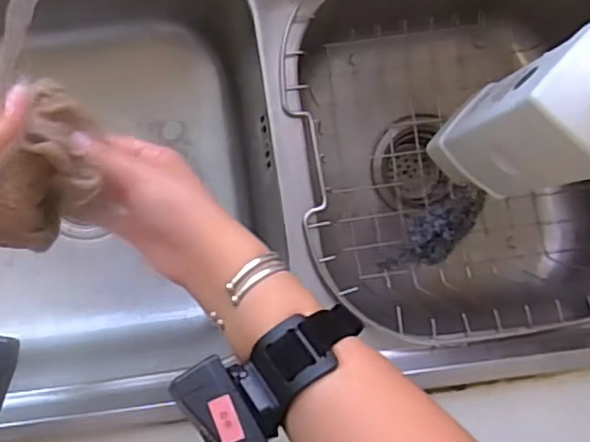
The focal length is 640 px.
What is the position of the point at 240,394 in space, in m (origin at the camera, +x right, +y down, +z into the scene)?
(-0.031, 0.095, 0.347)

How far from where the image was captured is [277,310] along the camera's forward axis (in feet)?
1.168

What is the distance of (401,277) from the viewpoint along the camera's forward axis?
610 millimetres

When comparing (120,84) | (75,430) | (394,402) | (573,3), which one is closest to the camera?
(394,402)

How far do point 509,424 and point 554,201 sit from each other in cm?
25.5

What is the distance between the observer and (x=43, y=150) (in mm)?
366

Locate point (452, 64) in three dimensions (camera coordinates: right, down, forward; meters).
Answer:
(0.172, -0.178, 0.767)

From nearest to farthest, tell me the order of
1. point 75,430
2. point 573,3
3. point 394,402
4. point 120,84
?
1. point 394,402
2. point 75,430
3. point 573,3
4. point 120,84

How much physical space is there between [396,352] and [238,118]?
10.86 inches

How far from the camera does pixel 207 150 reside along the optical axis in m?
0.654

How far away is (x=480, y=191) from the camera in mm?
594

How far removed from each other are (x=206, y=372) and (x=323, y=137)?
0.326 metres

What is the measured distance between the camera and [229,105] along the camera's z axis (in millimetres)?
640

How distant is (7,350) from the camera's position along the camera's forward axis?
30.9 cm

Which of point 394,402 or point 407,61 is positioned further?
point 407,61

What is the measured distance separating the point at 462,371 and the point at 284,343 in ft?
0.718

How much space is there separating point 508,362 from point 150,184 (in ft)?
1.015

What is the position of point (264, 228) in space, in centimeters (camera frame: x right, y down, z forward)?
(-3.4, 0.8, 63.9)

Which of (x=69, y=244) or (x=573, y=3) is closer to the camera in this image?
(x=573, y=3)

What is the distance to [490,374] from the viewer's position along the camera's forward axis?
51.1 cm

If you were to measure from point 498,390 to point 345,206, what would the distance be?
239 millimetres

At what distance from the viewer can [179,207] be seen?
378mm

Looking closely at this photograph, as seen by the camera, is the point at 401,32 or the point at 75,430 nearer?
the point at 75,430
